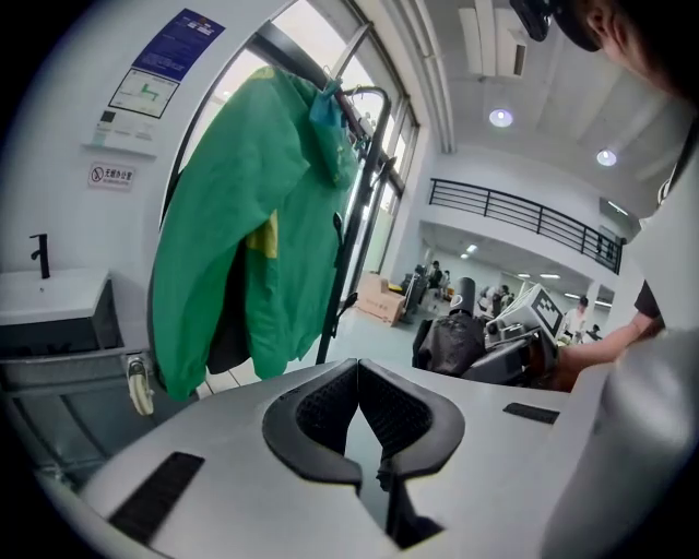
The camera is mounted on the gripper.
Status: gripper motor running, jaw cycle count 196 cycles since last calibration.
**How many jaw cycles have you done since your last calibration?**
196 cycles

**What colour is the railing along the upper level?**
Black

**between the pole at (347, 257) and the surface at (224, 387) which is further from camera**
The surface at (224, 387).

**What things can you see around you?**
I can see a green and yellow jacket on a rack, a sink with a tap, wall signs, windows, a cardboard box, a balcony railing, ceiling lights, several people and black gripper jaws.

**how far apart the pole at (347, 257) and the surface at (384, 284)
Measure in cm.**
267 cm.

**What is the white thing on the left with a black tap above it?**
A sink

